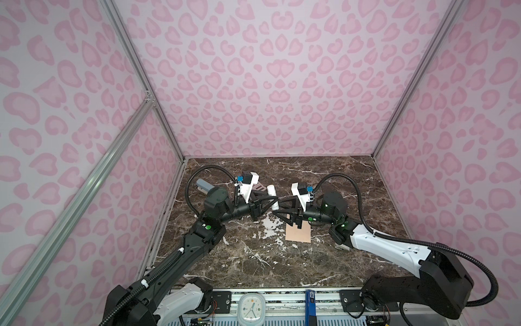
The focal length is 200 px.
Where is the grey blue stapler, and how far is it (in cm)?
(204, 186), 103.0 cm
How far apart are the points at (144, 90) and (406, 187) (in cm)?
132.3
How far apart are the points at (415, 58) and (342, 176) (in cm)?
71.9
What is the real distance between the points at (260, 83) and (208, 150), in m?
0.525
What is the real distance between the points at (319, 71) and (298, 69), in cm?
9.3
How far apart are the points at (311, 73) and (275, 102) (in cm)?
21.2
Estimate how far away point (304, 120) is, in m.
1.089
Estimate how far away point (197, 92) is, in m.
0.967
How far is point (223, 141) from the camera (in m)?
1.182
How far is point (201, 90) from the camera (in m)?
0.956
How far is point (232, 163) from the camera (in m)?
1.204
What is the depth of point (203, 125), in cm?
110.6
